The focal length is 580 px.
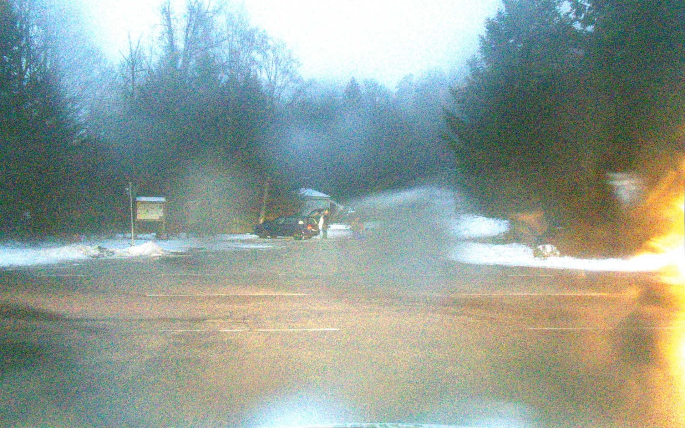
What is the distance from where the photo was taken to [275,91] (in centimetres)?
4152

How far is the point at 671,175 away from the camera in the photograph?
99.5ft

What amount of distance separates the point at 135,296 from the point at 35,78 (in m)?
14.5

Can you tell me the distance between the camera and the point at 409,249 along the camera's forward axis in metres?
28.7

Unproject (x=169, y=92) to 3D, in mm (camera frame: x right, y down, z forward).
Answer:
(-9731, -6115, 31406)

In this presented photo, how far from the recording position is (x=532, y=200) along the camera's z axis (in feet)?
117

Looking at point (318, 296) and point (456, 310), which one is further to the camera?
point (318, 296)

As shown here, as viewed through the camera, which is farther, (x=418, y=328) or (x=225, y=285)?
(x=225, y=285)

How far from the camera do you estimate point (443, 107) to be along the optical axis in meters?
40.0

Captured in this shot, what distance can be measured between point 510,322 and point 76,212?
2285 centimetres

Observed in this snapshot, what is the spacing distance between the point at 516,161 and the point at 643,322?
31186mm

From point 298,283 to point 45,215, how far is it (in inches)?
710

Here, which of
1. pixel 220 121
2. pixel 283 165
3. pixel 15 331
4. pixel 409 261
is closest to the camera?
pixel 15 331

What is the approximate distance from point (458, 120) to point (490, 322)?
32762 millimetres

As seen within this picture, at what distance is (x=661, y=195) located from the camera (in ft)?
104

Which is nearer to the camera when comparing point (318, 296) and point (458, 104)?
point (318, 296)

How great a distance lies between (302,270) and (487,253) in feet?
41.5

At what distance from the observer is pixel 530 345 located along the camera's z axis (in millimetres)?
6720

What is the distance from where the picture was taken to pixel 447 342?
6915mm

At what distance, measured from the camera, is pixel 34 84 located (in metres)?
21.3

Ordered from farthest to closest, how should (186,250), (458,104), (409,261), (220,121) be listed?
(458,104), (220,121), (186,250), (409,261)

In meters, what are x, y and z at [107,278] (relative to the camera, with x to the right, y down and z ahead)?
(-5.53, 1.49, 13.24)

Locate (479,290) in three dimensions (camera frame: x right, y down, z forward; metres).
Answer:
(2.62, 1.52, 11.51)
